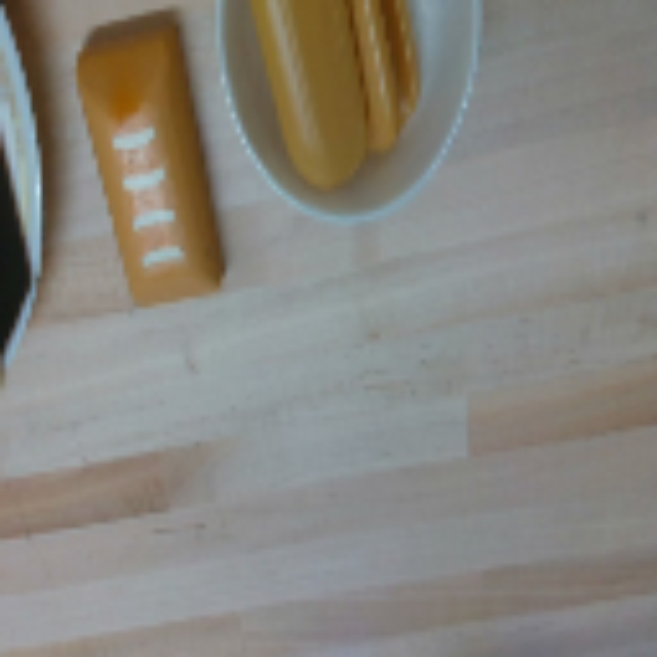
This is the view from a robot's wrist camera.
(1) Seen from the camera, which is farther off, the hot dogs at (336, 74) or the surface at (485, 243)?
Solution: surface at (485, 243)
